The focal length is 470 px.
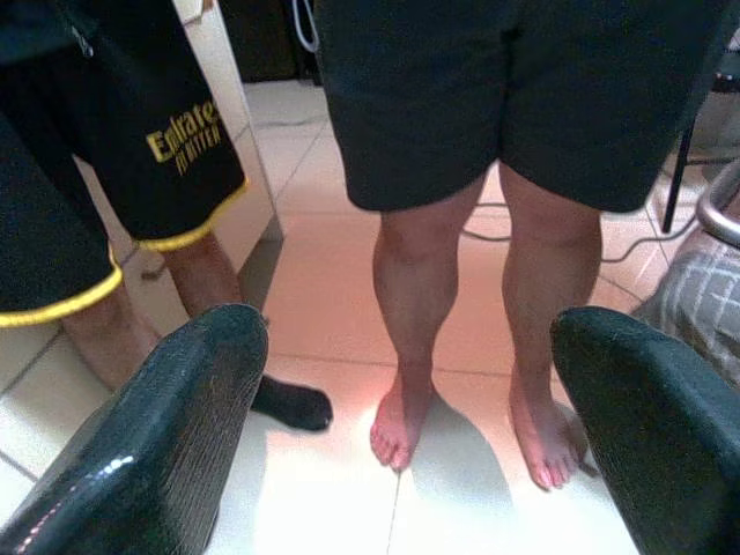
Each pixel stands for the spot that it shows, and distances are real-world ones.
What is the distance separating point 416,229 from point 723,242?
0.33 m

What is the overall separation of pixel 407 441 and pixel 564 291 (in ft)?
1.18

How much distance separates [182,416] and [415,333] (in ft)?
2.22

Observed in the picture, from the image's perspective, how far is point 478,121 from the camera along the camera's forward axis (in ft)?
1.42

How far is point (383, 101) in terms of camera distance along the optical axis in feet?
1.33

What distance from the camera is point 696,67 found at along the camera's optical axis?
1.193ft

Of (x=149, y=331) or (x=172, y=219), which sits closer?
(x=172, y=219)

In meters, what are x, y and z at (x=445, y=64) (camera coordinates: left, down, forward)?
(-0.059, -0.173, 0.376)

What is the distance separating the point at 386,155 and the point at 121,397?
1.344ft

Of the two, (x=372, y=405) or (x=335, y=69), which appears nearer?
(x=335, y=69)

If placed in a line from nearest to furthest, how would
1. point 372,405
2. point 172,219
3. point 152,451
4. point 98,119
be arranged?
point 152,451, point 98,119, point 172,219, point 372,405

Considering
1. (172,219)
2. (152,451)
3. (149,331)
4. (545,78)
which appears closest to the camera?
(152,451)

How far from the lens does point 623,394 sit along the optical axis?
77 mm

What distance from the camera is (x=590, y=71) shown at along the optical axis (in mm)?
369

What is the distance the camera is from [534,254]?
2.000 ft

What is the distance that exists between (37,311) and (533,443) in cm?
70.1

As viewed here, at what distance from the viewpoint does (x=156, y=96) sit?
1.584 feet

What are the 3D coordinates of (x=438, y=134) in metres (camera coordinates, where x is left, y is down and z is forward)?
(-0.061, -0.133, 0.430)

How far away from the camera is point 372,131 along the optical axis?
43.2 centimetres

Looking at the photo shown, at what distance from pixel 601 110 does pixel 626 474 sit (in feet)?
1.28

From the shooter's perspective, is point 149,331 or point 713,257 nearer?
point 713,257

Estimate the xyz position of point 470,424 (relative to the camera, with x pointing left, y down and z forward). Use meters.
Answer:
(-0.173, 0.255, 0.832)

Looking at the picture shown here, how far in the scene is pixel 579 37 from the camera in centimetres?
35.1
